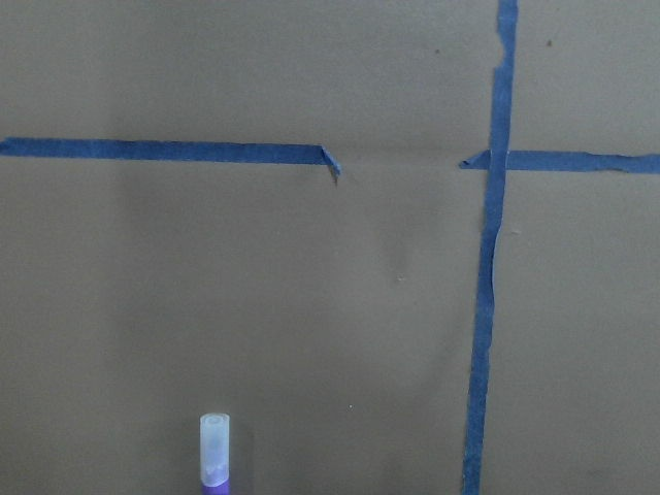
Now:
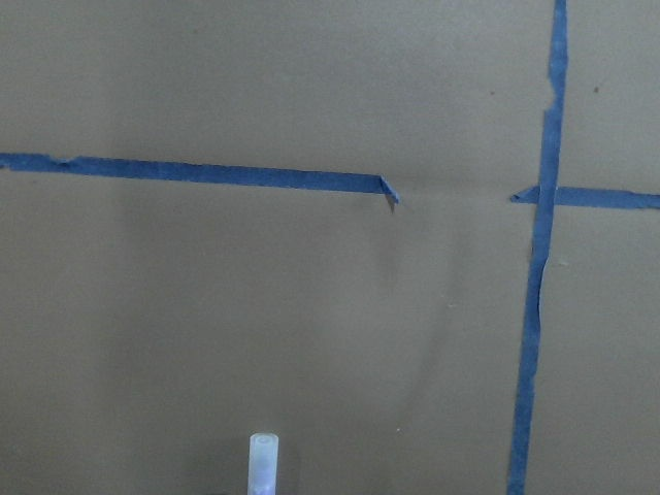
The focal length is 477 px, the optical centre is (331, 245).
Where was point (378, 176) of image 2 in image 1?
[320, 146]
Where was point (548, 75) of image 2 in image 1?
[497, 30]
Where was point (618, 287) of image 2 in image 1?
[575, 254]
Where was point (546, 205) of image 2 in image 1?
[497, 171]
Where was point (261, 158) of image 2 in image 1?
[195, 131]
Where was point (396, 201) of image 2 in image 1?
[338, 172]
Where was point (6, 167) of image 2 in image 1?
out of view
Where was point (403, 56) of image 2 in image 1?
[340, 14]
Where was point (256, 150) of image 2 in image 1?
[189, 122]
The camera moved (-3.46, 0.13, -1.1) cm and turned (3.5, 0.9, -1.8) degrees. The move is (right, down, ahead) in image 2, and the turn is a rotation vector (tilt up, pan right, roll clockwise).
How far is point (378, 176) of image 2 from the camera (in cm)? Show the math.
Same point in image 1: (320, 146)
Lens distortion: small
Without the rotation = (320, 146) rotated by (-3.5, -0.9, 1.8) degrees = (315, 176)
Disparity in x = 315 - 378 = -63 px
Pixels from centre = 315 - 331 = -16 px
Depth = (focal length * move right - pixels from centre * move ahead) / disparity = (477 * (-3.46) - (-16) * (-1.1)) / (-63) = (-1650.42 - 17.6) / (-63) = -1668.02 / (-63) = 26.5 cm
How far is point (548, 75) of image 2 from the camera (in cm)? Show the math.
Same point in image 1: (497, 30)
Lens distortion: small
Without the rotation = (497, 30) rotated by (-3.5, -0.9, 1.8) degrees = (491, 70)
Disparity in x = 491 - 548 = -57 px
Pixels from centre = 491 - 331 = 160 px
Depth = (focal length * move right - pixels from centre * move ahead) / disparity = (477 * (-3.46) - 160 * (-1.1)) / (-57) = (-1650.42 - (-176)) / (-57) = -1474.42 / (-57) = 25.9 cm
